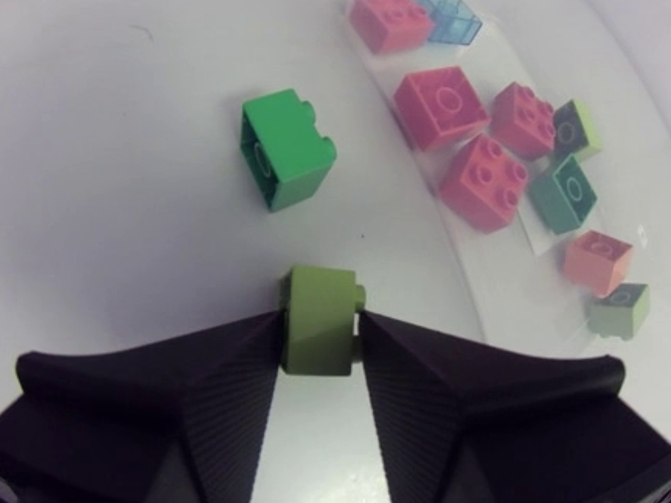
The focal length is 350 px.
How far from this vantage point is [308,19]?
0.16 metres

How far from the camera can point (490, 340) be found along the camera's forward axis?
0.483 ft

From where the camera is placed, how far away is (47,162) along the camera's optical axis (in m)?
0.11

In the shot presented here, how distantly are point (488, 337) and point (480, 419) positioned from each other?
0.12 meters

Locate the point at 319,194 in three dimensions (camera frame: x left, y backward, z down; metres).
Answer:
(0.006, -0.140, -0.023)

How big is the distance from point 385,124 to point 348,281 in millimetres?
90

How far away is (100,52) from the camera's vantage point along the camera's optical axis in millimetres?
124

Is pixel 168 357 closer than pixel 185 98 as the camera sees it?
Yes

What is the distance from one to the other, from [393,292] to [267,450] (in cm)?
7.9

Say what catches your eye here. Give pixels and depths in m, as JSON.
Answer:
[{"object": "green brick", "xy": [289, 149], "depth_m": 0.106}, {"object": "olive-green brick", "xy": [316, 320], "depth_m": 0.097}]

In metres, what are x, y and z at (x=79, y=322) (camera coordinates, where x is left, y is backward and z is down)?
(0.094, -0.104, 0.028)

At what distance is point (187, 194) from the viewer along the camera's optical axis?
125 mm

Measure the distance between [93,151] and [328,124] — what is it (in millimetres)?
103

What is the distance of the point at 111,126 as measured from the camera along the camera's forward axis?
0.395ft

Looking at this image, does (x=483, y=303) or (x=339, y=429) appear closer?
(x=339, y=429)

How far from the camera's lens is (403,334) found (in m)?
0.08

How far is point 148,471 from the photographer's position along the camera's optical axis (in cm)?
3.2
